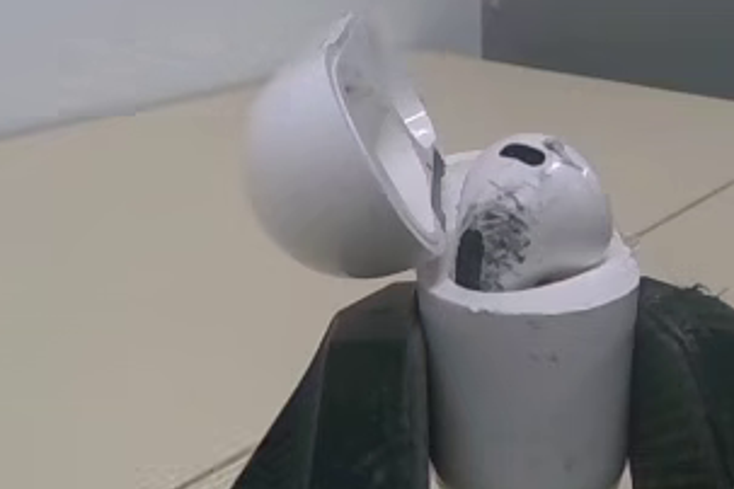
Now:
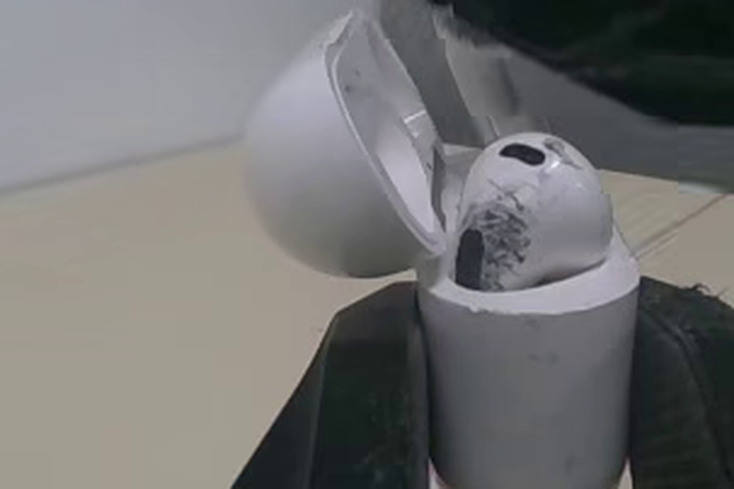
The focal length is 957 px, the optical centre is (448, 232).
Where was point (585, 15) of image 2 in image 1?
moved
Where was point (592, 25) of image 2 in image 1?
moved
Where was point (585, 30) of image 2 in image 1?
moved
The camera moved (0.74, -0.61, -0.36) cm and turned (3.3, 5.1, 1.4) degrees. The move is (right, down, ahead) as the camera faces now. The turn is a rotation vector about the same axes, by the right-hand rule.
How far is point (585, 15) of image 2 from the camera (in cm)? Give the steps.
In image 1: it moved, so can't triangulate
Depth by eye ≈ 9.3 cm
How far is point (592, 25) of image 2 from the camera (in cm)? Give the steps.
In image 1: it moved, so can't triangulate
Depth by eye ≈ 9.3 cm
